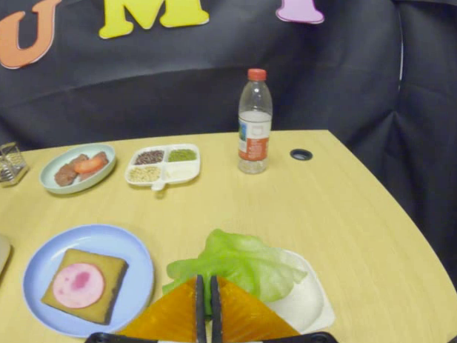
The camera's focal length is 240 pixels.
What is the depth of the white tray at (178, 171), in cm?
54.1
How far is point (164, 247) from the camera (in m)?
0.34
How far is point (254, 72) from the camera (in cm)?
38.3
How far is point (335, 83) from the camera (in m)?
0.71
